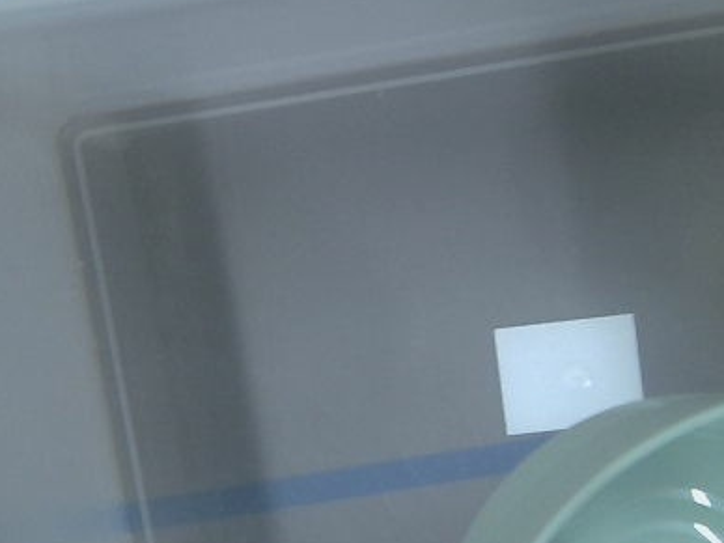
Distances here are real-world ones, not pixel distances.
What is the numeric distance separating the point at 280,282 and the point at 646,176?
0.398ft

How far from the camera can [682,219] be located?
10.83 inches

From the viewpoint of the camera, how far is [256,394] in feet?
0.915

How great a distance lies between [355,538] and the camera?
0.922ft

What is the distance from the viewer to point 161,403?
27.9 cm

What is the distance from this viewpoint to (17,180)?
0.253m

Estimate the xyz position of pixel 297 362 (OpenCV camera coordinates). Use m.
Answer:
(-0.020, 0.029, 0.278)

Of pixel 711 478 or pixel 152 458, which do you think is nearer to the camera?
pixel 711 478

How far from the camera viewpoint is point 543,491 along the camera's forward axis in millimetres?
171

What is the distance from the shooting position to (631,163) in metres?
0.274

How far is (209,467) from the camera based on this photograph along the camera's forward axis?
28.0 centimetres

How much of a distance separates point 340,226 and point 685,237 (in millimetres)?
110

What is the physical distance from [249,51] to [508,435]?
144mm

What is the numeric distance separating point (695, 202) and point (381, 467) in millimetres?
131

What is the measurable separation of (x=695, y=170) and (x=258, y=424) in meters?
0.161

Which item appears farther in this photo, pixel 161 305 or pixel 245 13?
pixel 161 305

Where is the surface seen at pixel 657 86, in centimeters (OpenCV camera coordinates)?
(9.4, -5.9, 27.3)

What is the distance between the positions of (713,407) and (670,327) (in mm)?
115

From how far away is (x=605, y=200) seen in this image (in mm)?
275

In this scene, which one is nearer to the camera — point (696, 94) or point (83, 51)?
point (83, 51)

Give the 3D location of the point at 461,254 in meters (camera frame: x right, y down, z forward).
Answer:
(0.032, -0.005, 0.276)
